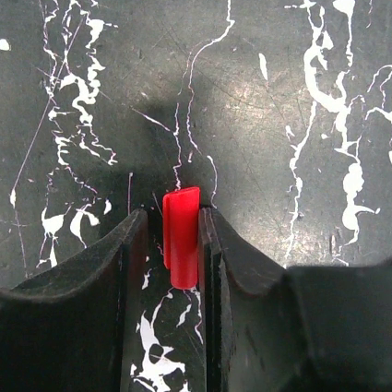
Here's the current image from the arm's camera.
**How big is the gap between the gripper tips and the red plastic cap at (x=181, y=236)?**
About 1.0 cm

